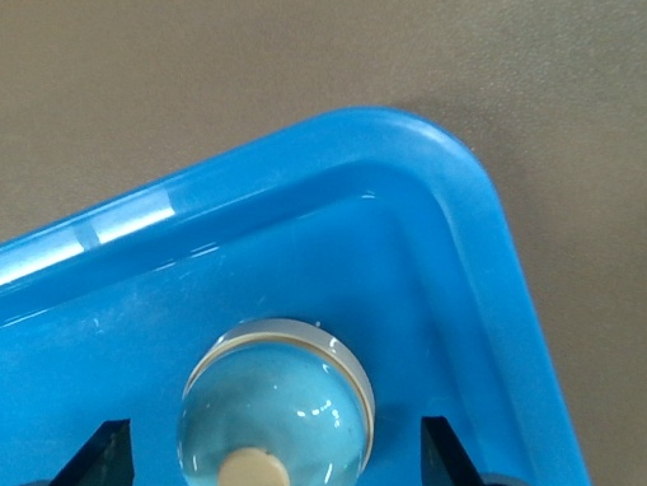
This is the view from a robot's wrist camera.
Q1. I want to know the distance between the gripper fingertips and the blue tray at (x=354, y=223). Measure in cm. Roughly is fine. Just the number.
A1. 7

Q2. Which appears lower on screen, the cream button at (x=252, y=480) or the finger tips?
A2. the cream button at (x=252, y=480)

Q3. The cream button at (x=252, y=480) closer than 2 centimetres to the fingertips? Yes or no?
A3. no

